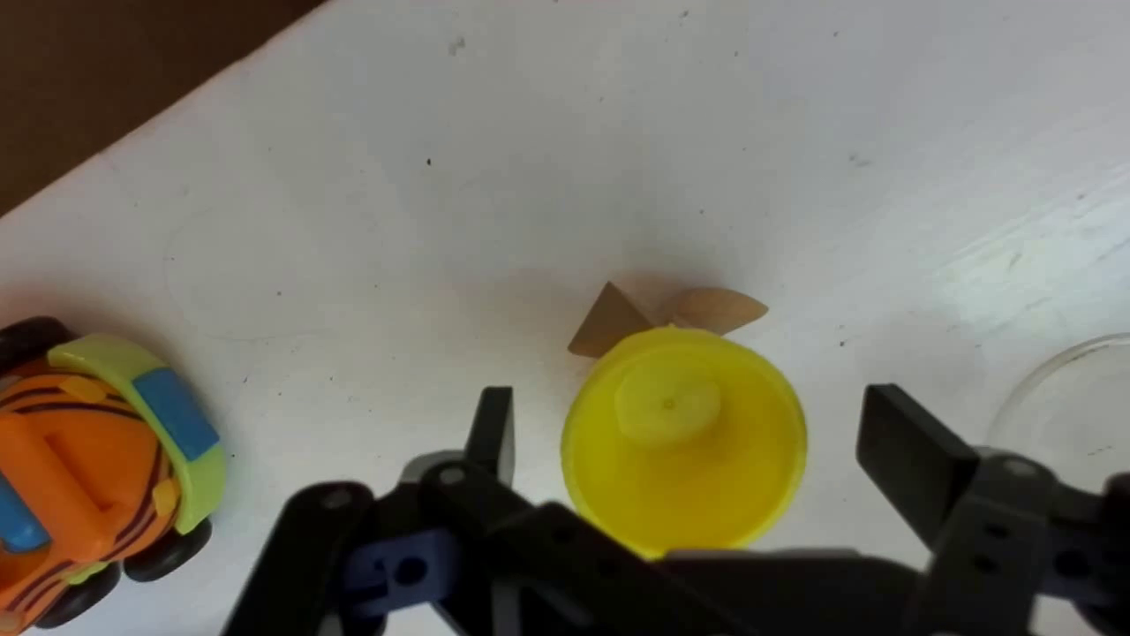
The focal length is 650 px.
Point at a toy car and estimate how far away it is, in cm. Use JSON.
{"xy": [111, 453], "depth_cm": 19.3}
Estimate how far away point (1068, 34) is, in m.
0.20
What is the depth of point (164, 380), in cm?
21.5
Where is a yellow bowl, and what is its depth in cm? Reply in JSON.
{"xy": [684, 422], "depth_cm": 18.5}
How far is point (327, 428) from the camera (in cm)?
23.9
